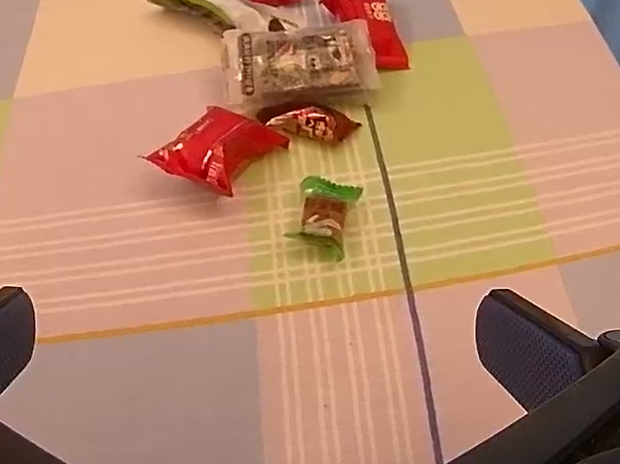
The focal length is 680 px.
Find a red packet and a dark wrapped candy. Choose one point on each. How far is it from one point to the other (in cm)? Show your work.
Red packet: at (215, 147), depth ≈ 33.9 cm
Dark wrapped candy: at (310, 122), depth ≈ 36.9 cm
Gap in the image plane ≈ 5.1 cm
Depth gap = 36.9 - 33.9 = 3.0 cm
Distance = √(gap in the image plane² + depth gap²) = √(5.1² + 3.0²) = 5.9 cm
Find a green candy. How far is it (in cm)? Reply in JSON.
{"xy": [323, 217], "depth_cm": 32.8}
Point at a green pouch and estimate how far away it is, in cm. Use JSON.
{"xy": [191, 7], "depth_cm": 44.6}
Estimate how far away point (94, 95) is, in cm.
42.0
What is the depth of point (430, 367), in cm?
28.4
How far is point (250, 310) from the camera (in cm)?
31.3
